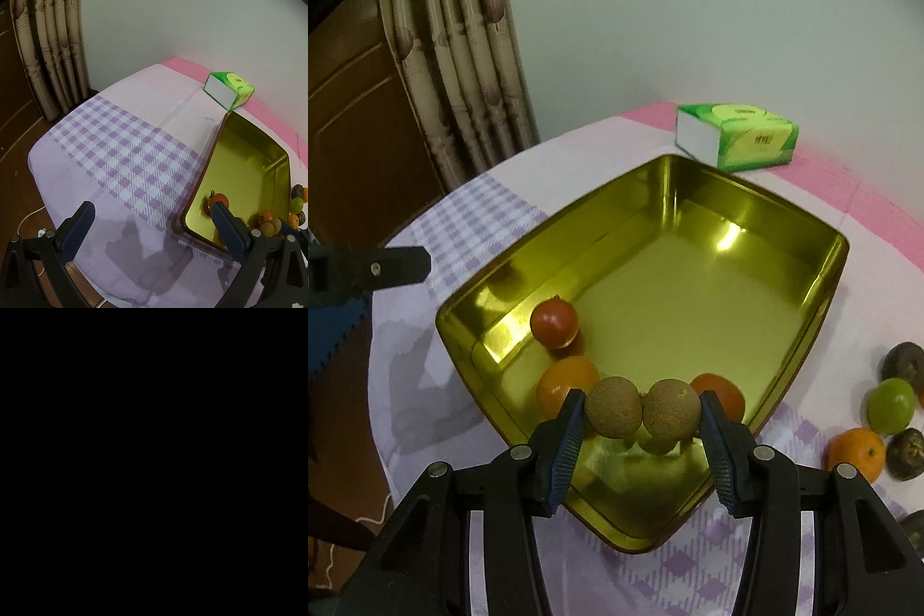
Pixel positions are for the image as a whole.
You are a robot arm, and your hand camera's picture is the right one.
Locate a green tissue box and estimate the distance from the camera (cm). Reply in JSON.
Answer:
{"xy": [737, 135], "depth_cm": 25.6}

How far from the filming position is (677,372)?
0.558ft

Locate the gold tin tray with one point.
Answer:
[836,266]

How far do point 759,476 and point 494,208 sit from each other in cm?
34.3

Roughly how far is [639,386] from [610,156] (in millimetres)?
297

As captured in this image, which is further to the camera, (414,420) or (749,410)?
(414,420)

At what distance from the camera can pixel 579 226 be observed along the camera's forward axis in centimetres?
21.7

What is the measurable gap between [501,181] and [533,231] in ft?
0.709

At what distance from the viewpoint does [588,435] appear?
6.10 inches

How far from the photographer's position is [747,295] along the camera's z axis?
0.639 feet

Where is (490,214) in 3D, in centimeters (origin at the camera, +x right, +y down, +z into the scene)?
(-14.3, -10.6, 29.7)

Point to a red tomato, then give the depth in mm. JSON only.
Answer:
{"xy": [553, 322], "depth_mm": 170}

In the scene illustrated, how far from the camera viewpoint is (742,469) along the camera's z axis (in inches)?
2.58

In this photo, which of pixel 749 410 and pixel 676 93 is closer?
pixel 749 410

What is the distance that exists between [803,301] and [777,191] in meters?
0.160

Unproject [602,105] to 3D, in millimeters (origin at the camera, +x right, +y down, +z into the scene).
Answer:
(-49, -541, 644)

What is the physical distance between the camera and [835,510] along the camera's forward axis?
43mm

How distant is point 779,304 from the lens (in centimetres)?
18.7

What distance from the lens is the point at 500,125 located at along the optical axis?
33.96 inches

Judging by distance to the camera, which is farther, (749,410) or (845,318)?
(845,318)
